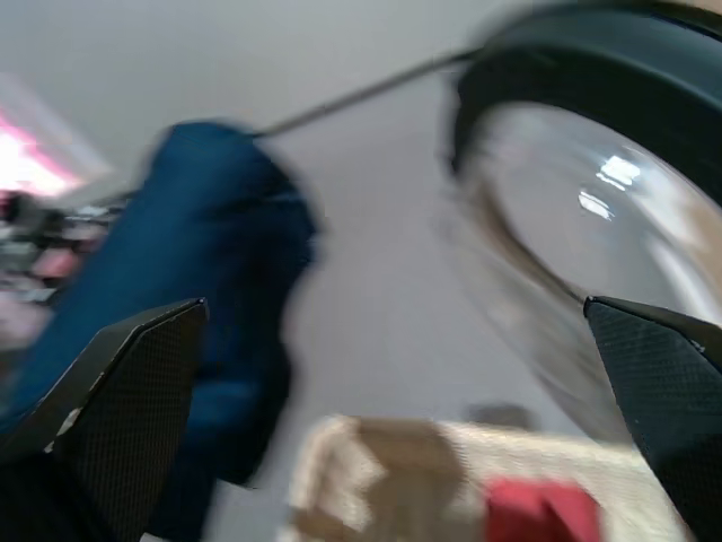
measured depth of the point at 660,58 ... 8.3 inches.
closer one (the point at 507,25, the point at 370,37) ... The point at 507,25.
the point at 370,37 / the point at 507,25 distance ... 59.6 inches.
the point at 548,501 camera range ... 13.5 inches.
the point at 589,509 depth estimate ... 13.2 inches.
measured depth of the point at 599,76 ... 9.3 inches.
